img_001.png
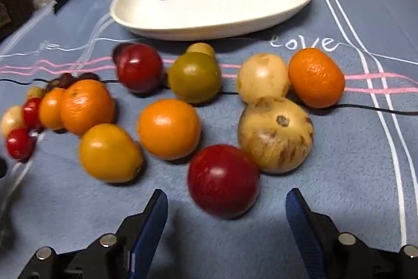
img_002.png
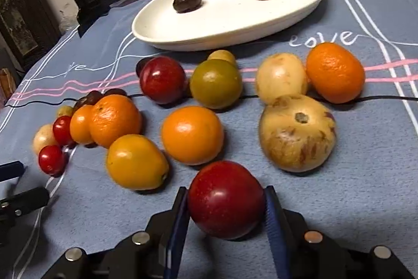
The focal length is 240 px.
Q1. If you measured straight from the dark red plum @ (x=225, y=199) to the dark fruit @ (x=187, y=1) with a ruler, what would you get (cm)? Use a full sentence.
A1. Measured in 3D, the distance from the dark red plum @ (x=225, y=199) to the dark fruit @ (x=187, y=1) is 29.8 centimeters.

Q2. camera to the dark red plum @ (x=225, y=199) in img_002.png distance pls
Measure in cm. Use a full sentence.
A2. The z-distance from the camera to the dark red plum @ (x=225, y=199) in img_002.png is 9.8 centimeters.

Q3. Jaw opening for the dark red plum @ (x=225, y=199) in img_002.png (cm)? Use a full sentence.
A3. The width across the dark red plum @ (x=225, y=199) in img_002.png works out to 3.5 centimeters.

